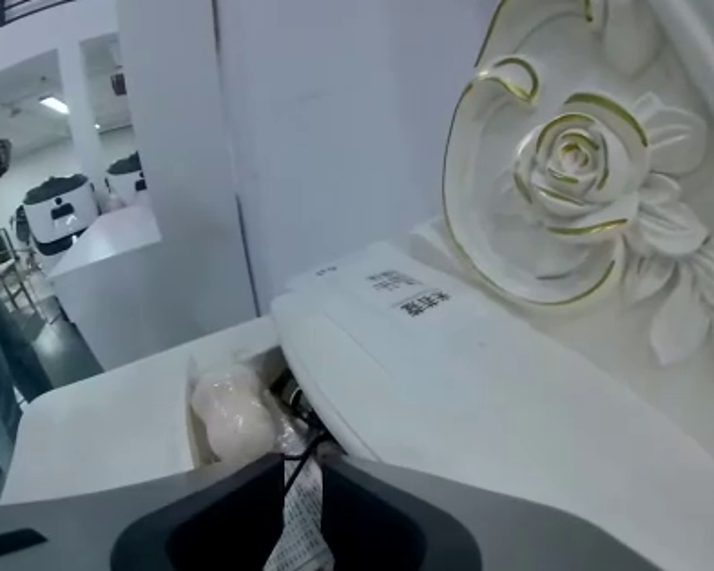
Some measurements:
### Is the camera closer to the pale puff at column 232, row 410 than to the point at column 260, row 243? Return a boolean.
true

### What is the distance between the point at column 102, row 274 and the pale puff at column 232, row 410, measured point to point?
80.0 cm

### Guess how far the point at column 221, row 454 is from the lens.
10.8 cm

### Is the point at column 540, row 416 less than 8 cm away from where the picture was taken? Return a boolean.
false

